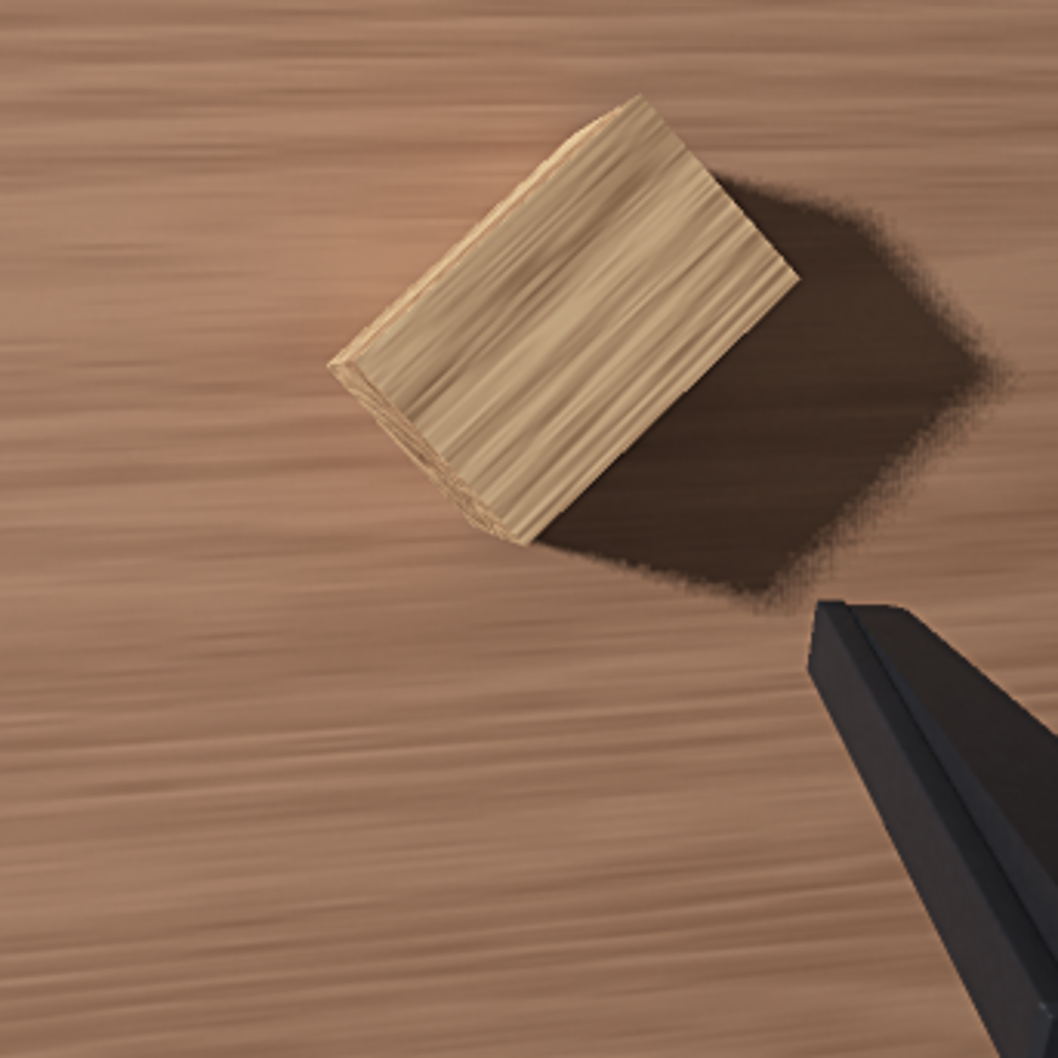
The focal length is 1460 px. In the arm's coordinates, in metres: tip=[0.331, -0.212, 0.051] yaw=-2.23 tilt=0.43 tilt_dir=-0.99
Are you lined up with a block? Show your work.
Block: pixel (566, 322)
Spot straight below the gripper: (241, 506)
Offset right in the image ≈ 0.042 m
Offset up in the image ≈ 0.027 m
Image right, in the arm's axes = (cos(yaw), sin(yaw)) = (cos(-2.23), sin(-2.23)) = (-0.612, -0.790)
Image up, in the arm's axes = (-sin(yaw), cos(yaw)) = (0.790, -0.612)
Move = offset right × image right + offset up × image up = 0.042 × (-0.612, -0.790) + 0.027 × (0.790, -0.612) = (-0.004, -0.050) m
Target = tip + move = (0.331, -0.212) + (-0.004, -0.050) = (0.327, -0.262) m
Distance to move = √((-0.004)² + (-0.050)²) = 0.050 m
Lined up (within 0.02 m)? 0.050 ≥ 0.02, so no
